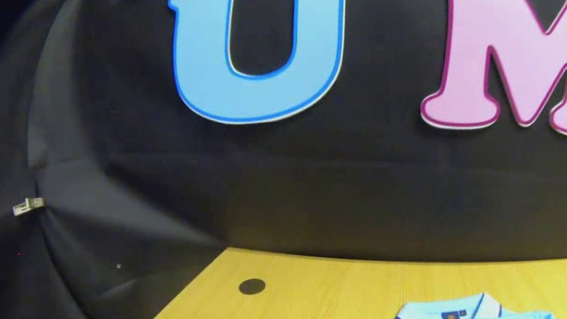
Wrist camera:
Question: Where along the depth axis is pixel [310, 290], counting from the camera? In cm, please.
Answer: 47.1 cm

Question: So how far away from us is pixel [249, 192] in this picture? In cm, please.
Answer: 52.7 cm

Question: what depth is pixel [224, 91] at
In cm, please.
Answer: 45.8 cm

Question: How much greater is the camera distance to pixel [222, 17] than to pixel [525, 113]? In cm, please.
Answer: 11.1 cm

